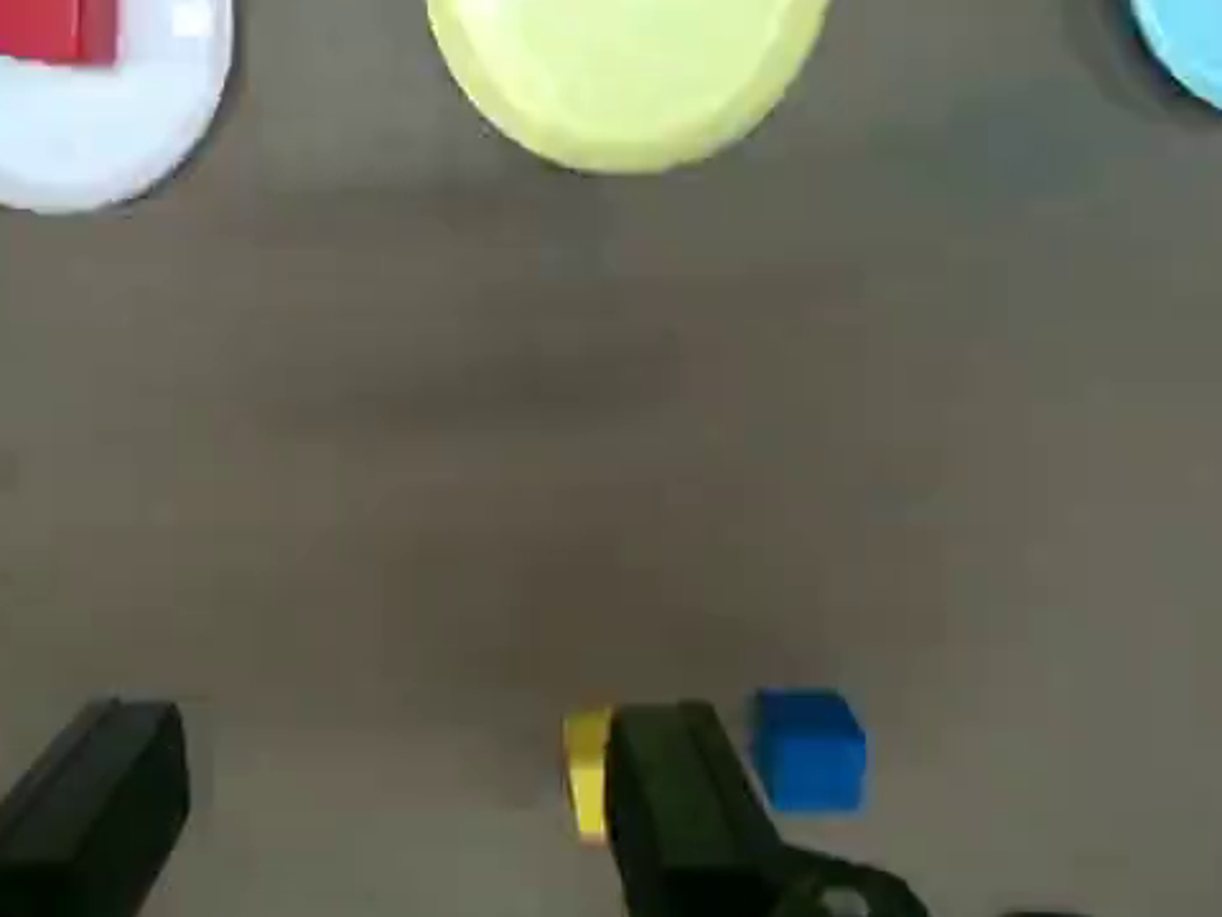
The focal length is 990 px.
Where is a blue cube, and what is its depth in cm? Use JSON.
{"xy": [805, 732], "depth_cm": 54.7}
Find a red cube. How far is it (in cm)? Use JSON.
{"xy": [42, 1], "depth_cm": 42.1}
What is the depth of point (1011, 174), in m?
0.483
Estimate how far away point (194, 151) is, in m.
0.486
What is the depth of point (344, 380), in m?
0.523
